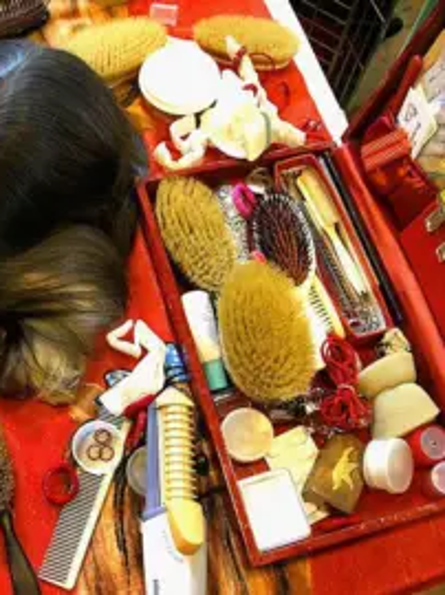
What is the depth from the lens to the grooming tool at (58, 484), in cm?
70.9
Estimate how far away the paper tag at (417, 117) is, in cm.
74.3
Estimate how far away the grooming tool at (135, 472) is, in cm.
70.5
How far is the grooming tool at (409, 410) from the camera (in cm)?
72.5
